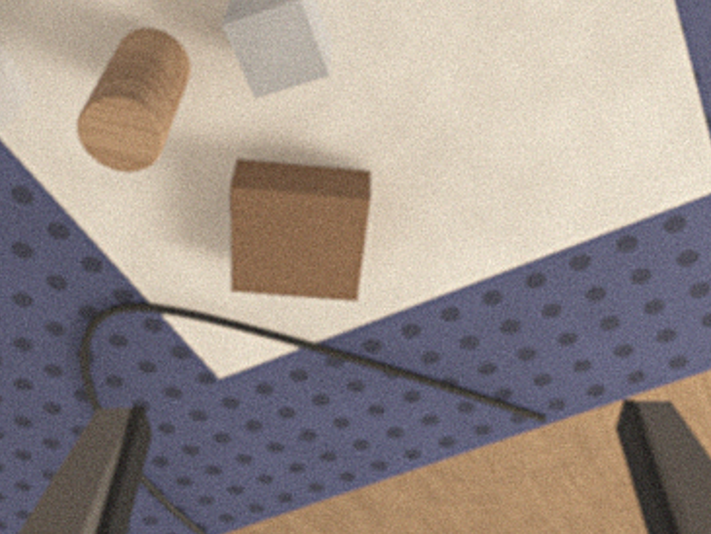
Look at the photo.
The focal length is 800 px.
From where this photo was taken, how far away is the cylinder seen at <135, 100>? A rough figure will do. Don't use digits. three hundred thirty-seven millimetres
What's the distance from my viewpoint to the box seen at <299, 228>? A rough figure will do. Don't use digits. four hundred twenty-nine millimetres
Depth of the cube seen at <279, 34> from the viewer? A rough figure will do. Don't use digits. three hundred fifty-four millimetres
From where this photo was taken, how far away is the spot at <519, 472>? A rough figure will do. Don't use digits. two thousand one hundred thirty-five millimetres
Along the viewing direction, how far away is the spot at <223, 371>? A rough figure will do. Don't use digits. five hundred thirty-nine millimetres
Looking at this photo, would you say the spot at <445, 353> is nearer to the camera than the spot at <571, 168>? no
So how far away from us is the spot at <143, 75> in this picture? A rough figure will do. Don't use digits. three hundred fifty-four millimetres
